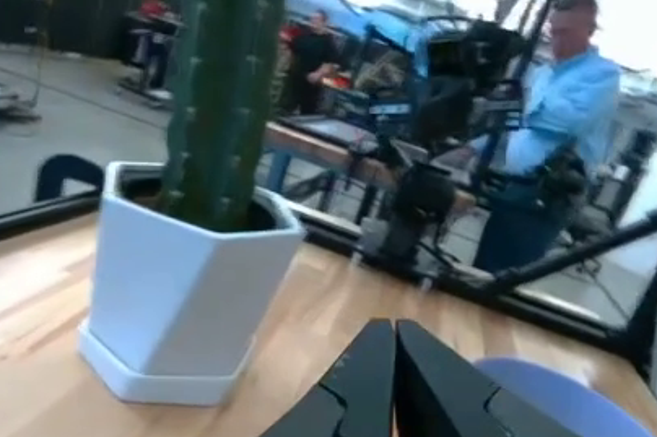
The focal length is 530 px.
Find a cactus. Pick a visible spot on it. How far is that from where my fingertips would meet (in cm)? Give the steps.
Where the fingertips would meet: pixel (402, 347), depth ≈ 11.0 cm
Cactus: pixel (225, 54), depth ≈ 31.1 cm
Ahead = object depth − fingertip depth = 31.1 − 11.0 = 20.1 cm
Right of the fingertips ≈ -8.7 cm
Down from the fingertips ≈ -13.8 cm
Straight-line distance = √(ahead² + right² + down²) = √(20.1² + (-8.7)² + (-13.8)²) = 25.9 cm
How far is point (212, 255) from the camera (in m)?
0.317
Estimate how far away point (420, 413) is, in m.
0.080
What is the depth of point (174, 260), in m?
0.320
